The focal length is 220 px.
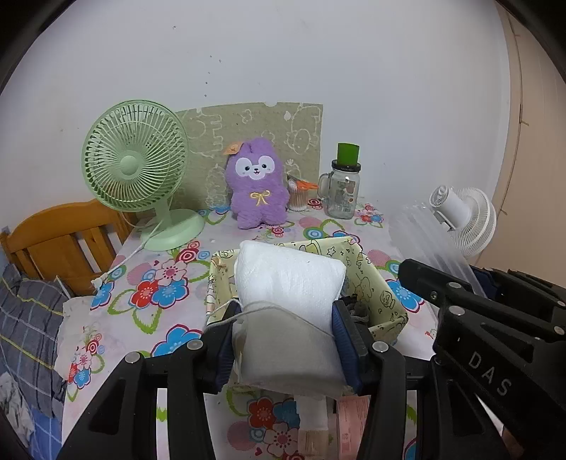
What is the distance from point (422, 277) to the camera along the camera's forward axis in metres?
0.103

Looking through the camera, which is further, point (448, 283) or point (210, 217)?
point (210, 217)

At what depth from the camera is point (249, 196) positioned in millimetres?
467

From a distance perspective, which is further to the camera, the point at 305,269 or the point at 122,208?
the point at 122,208

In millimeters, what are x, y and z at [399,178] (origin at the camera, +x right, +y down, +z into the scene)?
(397, -239, 657)

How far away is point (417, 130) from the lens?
55.7 centimetres

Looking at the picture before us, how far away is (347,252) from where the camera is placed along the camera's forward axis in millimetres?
301

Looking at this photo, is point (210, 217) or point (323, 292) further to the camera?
point (210, 217)

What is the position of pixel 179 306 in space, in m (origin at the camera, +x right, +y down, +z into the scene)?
(-0.170, 0.095, 0.312)

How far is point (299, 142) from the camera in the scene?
0.536 meters

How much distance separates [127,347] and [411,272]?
361 millimetres

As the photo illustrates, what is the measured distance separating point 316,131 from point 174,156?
37.9 cm

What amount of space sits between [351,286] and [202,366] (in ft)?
0.849

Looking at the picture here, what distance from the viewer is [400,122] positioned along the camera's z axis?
0.537m

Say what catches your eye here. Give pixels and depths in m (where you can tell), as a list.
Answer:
- yellow fabric box (375, 283): 0.237 m
- wooden headboard (60, 241)
- purple plush toy (256, 188): 0.465 m
- glass jar (345, 191)
- white padded pack (288, 294): 0.103 m
- pale green desk fan (136, 177): 0.292 m

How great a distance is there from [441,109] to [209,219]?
0.871 m

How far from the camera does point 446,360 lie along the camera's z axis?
5.1 centimetres

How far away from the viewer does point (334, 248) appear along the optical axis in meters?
0.299
